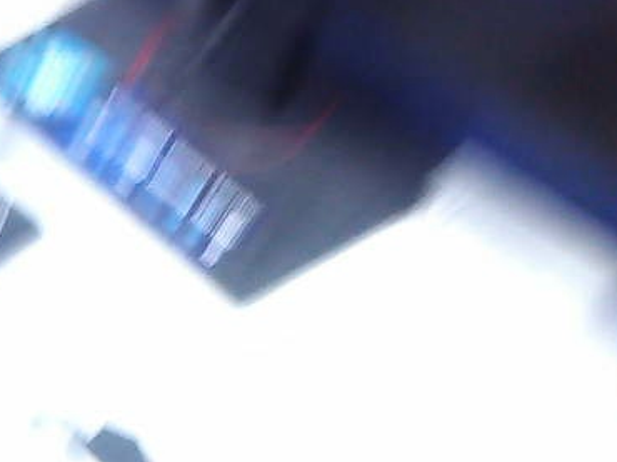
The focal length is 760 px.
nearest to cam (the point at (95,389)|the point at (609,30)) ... point at (609,30)
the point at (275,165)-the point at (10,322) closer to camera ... point at (10,322)
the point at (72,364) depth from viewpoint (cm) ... 33.1
